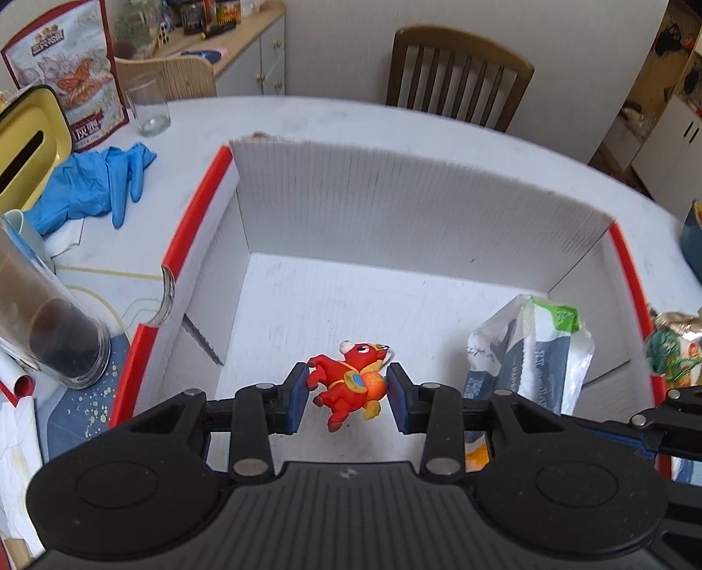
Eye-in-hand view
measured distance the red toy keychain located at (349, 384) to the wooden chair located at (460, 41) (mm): 1024
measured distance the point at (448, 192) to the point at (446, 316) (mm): 100
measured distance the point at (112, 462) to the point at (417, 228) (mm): 219
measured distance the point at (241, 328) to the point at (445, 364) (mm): 152
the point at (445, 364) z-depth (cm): 23.0
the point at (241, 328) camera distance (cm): 23.1
